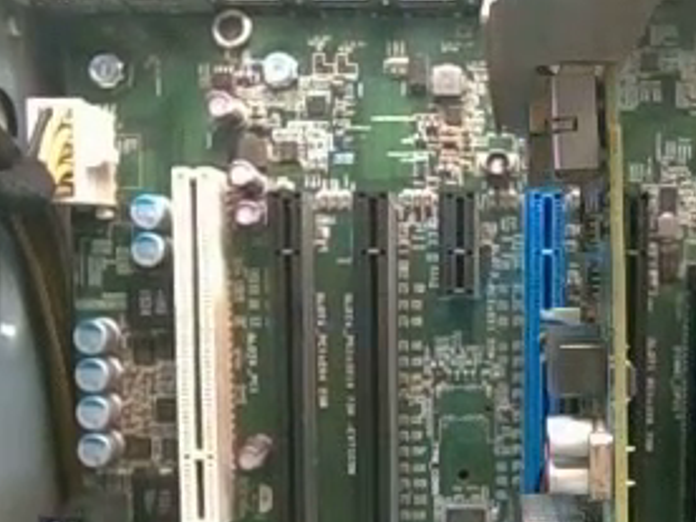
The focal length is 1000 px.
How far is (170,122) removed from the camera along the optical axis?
255 millimetres

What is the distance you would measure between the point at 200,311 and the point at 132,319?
0.02m

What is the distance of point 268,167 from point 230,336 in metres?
0.04

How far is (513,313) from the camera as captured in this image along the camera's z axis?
24.2 cm

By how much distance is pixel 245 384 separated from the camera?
9.88 inches

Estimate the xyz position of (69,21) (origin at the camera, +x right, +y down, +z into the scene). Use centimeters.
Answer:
(-6.5, -5.7, 25.8)

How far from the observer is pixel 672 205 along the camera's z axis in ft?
0.78

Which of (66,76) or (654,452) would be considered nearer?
(654,452)

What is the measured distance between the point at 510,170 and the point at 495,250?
2.0cm

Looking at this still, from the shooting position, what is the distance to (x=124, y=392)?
0.839 ft

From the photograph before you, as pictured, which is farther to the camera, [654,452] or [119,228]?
[119,228]

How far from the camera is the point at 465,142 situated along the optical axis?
245 millimetres

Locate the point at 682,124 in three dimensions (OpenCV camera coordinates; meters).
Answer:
(0.081, -0.033, 0.236)

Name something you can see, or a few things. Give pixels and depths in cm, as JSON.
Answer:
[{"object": "motherboard", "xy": [394, 477], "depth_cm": 24.5}]

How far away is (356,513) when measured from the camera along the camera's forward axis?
0.25 metres

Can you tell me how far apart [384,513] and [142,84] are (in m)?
0.12

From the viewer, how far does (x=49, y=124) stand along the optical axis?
232 millimetres
